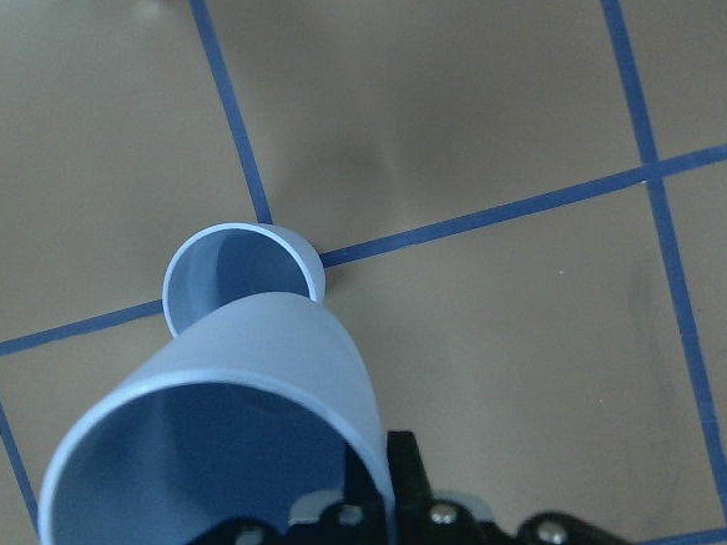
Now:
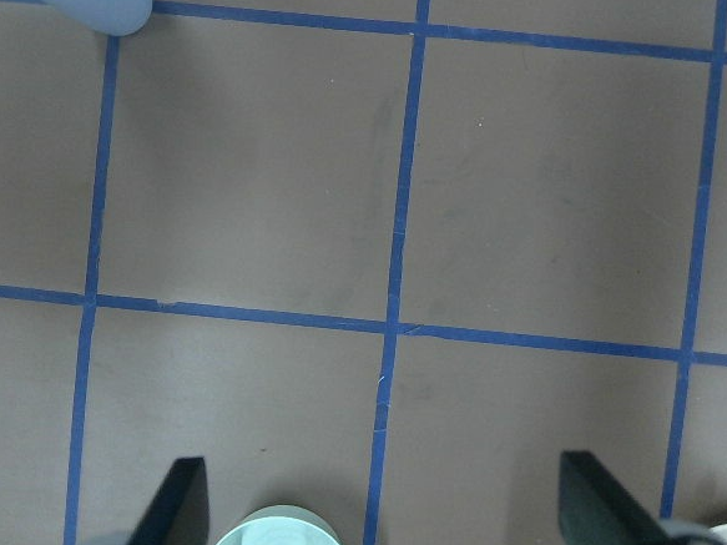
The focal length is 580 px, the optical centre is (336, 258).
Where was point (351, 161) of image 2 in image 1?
[617, 358]
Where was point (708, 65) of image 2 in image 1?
out of view
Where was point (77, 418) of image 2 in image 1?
out of view
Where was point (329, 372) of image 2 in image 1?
out of view
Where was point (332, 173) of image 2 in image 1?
[599, 379]
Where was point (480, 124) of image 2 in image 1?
out of view
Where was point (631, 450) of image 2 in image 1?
out of view
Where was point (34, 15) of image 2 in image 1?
hidden
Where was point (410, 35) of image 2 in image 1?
[643, 184]
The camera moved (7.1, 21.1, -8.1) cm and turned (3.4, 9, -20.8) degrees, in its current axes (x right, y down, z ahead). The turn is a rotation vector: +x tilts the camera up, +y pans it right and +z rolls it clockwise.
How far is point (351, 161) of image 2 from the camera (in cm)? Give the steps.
In image 1: (617, 358)
Lens distortion: small
With the camera's turn undone = (617, 358) rotated by (-3.4, -9, 20.8) degrees = (461, 461)
Shift in y = 461 - 161 = 300 px
Pixels from centre = 461 - 258 = 203 px
Depth = (focal length × move down - pixels from centre × move ahead) / shift = (580 × 21.1 - 203 × (-8.1)) / 300 = (12238 - (-1644.3)) / 300 = 13882.3 / 300 = 46.3 cm
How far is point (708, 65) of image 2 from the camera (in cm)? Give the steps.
In image 1: out of view, so can't triangulate
Estimated depth ≈ 45.6 cm
